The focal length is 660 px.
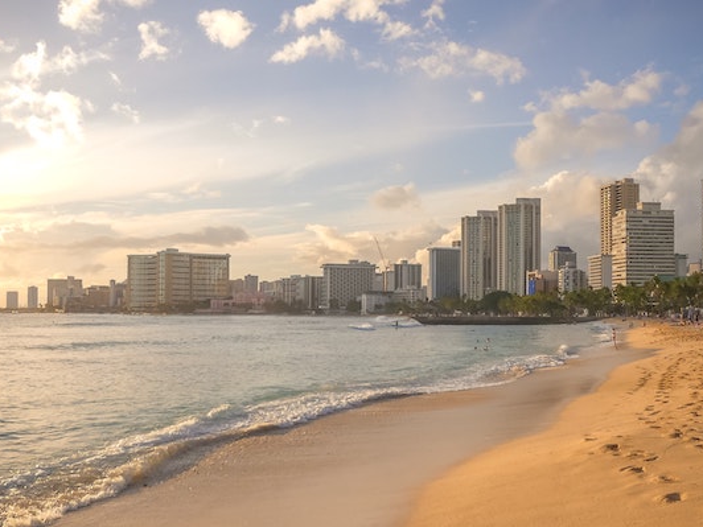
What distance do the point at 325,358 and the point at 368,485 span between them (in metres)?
29.5

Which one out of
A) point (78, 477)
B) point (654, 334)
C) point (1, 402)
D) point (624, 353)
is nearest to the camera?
point (78, 477)

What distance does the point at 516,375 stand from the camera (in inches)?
996

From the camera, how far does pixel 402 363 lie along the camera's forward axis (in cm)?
3463

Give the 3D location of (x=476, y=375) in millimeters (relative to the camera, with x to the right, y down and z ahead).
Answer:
(4957, 4459, 26113)

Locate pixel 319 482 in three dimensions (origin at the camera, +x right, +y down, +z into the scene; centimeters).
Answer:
(-45, 304, 917)

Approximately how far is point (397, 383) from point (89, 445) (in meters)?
12.6

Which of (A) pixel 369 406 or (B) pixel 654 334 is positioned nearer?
(A) pixel 369 406

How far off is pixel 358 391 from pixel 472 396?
3.79 meters

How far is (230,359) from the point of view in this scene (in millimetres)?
37440

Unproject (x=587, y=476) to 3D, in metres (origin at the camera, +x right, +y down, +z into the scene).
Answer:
(2.74, 2.47, 7.60)

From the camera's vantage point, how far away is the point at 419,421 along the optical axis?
1444cm

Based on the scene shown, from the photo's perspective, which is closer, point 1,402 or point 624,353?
point 1,402

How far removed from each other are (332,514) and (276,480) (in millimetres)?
2161

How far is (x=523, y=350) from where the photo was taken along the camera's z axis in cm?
4554

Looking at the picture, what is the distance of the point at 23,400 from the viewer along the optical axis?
20124 millimetres

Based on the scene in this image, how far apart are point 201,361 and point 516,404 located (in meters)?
23.6

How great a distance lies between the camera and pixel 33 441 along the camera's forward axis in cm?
1351

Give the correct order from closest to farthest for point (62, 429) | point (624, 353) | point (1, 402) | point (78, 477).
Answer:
point (78, 477)
point (62, 429)
point (1, 402)
point (624, 353)

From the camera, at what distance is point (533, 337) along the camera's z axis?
71566 mm

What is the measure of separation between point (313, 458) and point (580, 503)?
531 centimetres

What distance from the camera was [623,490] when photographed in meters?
6.75

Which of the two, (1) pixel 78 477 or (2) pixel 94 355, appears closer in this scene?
(1) pixel 78 477
